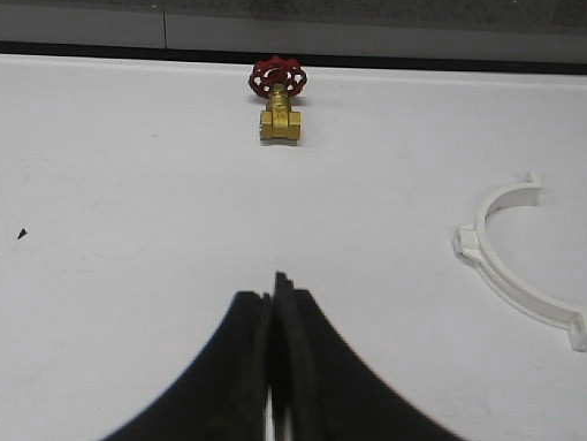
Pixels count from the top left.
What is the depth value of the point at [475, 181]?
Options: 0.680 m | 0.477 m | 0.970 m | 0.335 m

0.477 m

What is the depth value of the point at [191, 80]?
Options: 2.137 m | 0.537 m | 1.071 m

0.537 m

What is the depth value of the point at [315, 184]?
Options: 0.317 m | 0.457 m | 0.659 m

0.457 m

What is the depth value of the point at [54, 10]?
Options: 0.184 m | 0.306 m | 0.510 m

0.510 m

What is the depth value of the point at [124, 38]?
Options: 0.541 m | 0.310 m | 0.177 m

0.541 m

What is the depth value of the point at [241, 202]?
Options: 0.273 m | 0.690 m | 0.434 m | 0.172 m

0.434 m

